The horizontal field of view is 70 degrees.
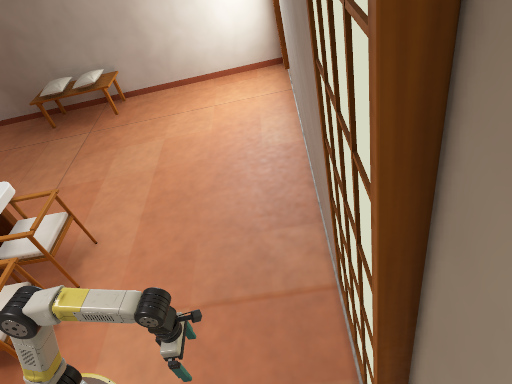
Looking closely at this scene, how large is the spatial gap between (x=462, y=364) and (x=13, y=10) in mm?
6210

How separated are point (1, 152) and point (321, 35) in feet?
19.441

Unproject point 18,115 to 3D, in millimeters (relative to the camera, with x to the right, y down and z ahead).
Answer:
(-3809, -1227, 5868)

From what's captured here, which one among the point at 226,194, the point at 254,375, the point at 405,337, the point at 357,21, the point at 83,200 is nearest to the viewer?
the point at 357,21

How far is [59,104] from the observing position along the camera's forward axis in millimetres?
5641

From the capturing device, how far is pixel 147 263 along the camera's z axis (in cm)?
299.8

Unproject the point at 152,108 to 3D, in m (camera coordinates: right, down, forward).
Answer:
(-1.476, -1.191, 5.218)

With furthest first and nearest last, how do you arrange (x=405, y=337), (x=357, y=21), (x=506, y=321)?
(x=405, y=337)
(x=357, y=21)
(x=506, y=321)

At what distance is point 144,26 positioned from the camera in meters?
5.037

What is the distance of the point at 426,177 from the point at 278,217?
2.709 meters

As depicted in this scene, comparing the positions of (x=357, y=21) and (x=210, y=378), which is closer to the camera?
(x=357, y=21)

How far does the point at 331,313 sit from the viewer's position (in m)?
2.330

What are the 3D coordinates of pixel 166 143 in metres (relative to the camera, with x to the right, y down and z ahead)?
(-1.074, -0.582, 4.391)

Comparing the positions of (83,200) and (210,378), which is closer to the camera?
(210,378)

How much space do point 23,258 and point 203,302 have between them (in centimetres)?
140.8

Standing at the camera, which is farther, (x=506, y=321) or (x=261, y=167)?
(x=261, y=167)

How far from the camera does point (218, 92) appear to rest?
5.140m

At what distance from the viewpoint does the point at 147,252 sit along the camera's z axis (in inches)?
121.74

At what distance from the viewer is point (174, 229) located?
3.232m

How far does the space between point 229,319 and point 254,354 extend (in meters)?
0.307

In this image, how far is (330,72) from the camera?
2.078 feet

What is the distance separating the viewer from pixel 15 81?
216.48 inches

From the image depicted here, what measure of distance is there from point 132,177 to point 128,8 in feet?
8.136
